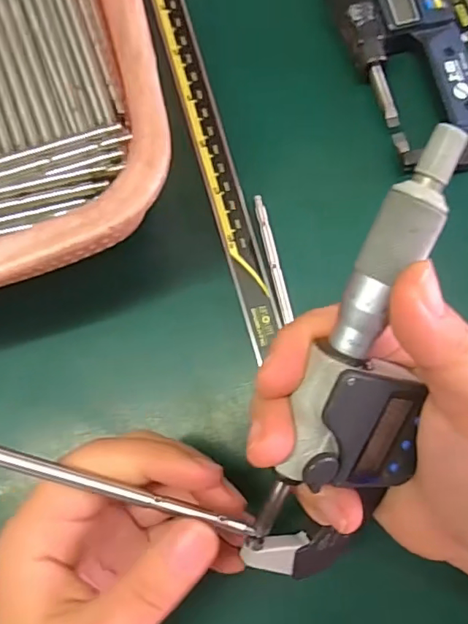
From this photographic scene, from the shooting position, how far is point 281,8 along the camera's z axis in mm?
304

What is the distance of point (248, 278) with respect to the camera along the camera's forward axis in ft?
0.872

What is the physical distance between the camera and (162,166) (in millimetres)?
210

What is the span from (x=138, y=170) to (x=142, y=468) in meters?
0.108

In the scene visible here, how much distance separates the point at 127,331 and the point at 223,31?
16.8 centimetres

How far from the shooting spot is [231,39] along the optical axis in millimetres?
305

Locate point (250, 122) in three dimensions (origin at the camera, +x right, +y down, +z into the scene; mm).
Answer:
(13, -95, 295)

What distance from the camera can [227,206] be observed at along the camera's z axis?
0.276m

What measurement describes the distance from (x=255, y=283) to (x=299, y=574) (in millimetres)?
138

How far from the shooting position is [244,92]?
0.300 meters

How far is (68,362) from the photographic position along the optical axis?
280mm

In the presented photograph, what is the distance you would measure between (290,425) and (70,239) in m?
0.105

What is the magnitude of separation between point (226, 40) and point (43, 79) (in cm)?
9.5

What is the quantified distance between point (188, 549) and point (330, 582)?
0.128 m

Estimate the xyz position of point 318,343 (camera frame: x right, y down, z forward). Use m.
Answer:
(0.027, 0.011, 0.159)

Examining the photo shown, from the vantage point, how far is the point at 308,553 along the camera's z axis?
0.187 meters

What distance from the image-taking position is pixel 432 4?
27.4 cm

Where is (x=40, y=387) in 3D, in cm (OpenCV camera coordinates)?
(-9.4, 4.3, 27.9)
